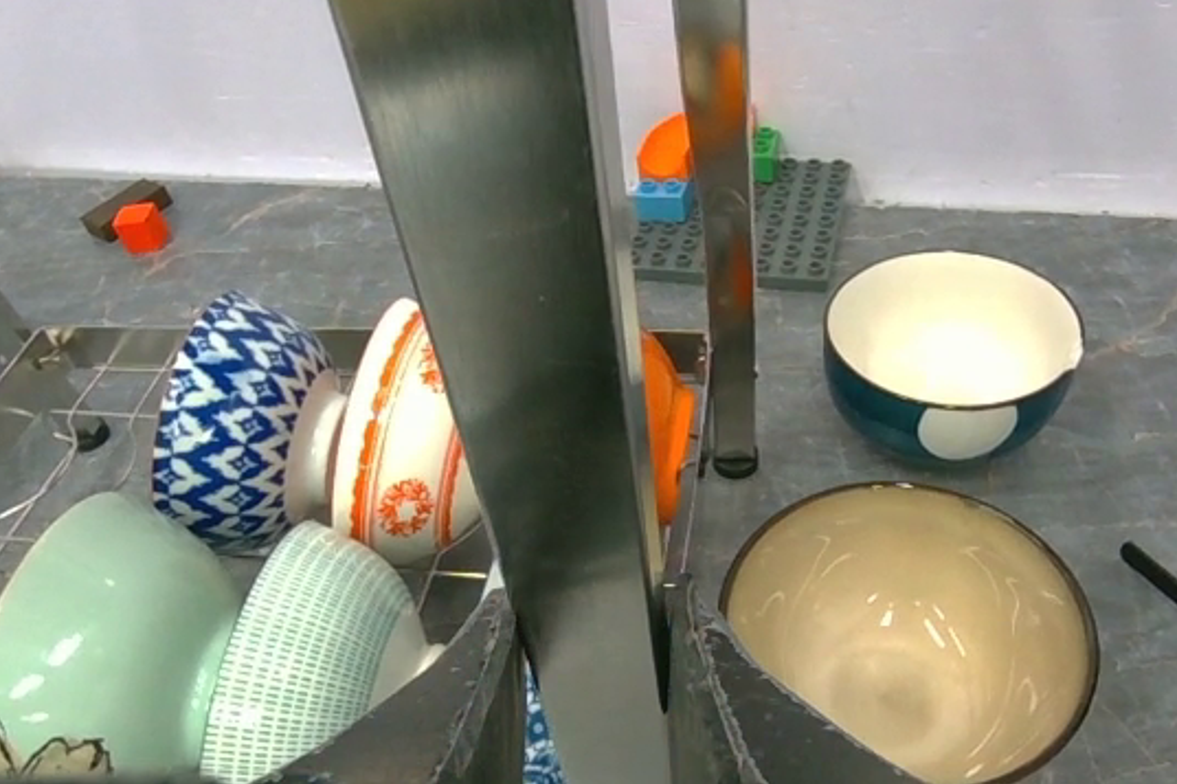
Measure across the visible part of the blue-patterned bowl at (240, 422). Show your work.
Real size ≈ 6.3 cm
Edges: (162, 408), (329, 442)
Apparent size = √((329 - 162)² + (442 - 408)²) = 170 px
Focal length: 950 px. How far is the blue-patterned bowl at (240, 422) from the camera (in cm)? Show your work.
Distance from the camera = focal length × real size / apparent size = 950 × 6.3 / 170 = 35.2 cm
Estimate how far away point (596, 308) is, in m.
0.093
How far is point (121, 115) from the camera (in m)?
0.756
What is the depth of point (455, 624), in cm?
43.4
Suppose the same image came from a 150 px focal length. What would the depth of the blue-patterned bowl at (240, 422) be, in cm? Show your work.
Distance from the camera = focal length × real size / apparent size = 150 × 6.3 / 170 = 5.6 cm
